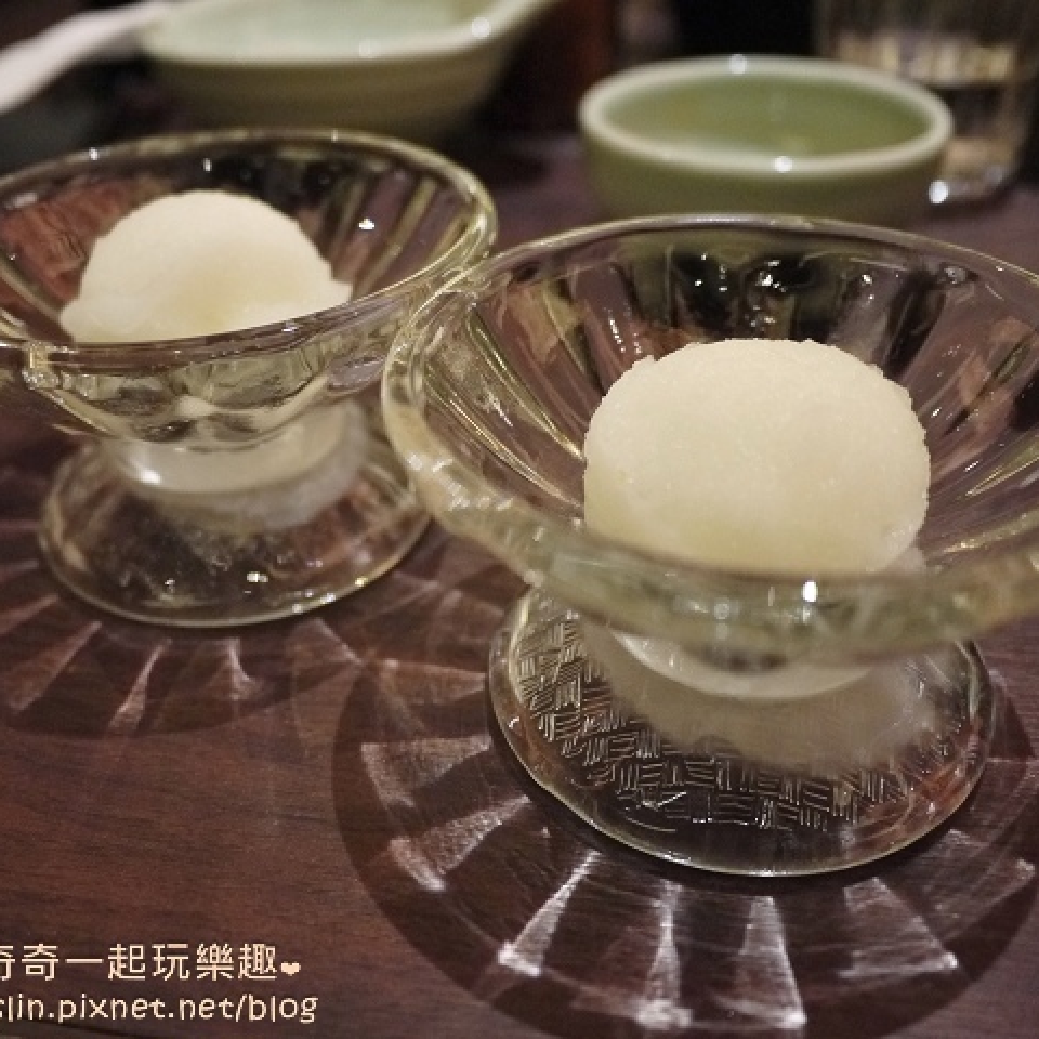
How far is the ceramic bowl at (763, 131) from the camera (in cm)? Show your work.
Edges: (577, 120), (952, 136)
True span ≈ 10.8 cm
Span in the image = √((952 - 577)² + (136 - 120)²) = 375 px
Focal length ≈ 1120 px
Depth = focal length · true span / span in the image = 1120 · 10.8 / 375 = 32.3 cm
